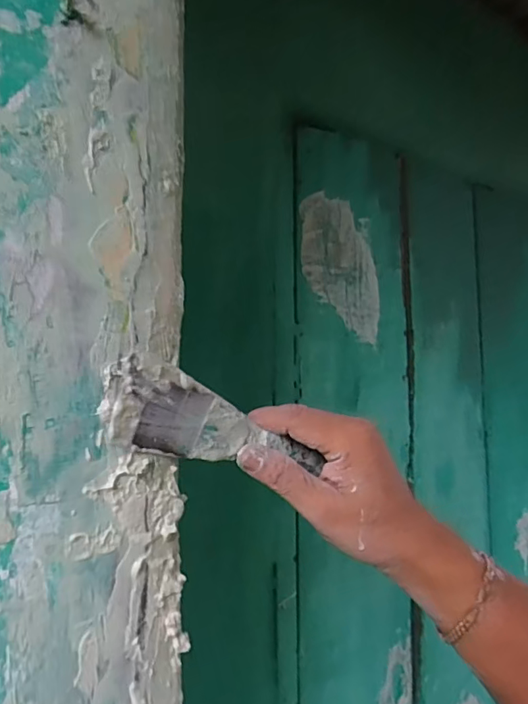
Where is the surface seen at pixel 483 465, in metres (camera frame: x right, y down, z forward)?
(0.372, 0.192, 0.859)

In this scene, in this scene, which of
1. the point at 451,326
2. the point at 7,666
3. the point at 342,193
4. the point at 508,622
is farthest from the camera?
the point at 451,326

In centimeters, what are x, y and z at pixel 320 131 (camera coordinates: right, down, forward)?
(7.9, -30.6, 70.6)

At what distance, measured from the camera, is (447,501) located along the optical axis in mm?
775

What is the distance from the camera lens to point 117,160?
0.268 m

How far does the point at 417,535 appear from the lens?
291 mm

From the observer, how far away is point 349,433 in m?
0.301

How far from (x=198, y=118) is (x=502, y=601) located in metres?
0.560

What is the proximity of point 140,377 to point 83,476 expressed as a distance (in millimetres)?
55

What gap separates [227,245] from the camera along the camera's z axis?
2.013 ft

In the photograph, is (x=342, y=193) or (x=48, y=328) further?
(x=342, y=193)

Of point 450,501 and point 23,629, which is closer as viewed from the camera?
point 23,629

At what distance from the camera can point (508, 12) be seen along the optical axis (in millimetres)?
1248

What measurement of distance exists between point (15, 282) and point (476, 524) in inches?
31.91

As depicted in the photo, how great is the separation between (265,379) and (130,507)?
37.4cm

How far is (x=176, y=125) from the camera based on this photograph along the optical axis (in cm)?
29.5

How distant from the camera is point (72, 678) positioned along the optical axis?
233 mm

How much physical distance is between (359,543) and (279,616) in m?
0.380

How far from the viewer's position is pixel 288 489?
29.6cm

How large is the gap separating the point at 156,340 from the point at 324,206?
0.487 metres

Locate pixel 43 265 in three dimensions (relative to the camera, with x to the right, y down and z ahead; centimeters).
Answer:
(-10.7, -4.2, 24.6)

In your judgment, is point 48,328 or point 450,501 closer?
point 48,328

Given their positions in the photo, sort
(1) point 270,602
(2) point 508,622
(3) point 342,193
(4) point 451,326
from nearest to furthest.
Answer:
(2) point 508,622
(1) point 270,602
(3) point 342,193
(4) point 451,326
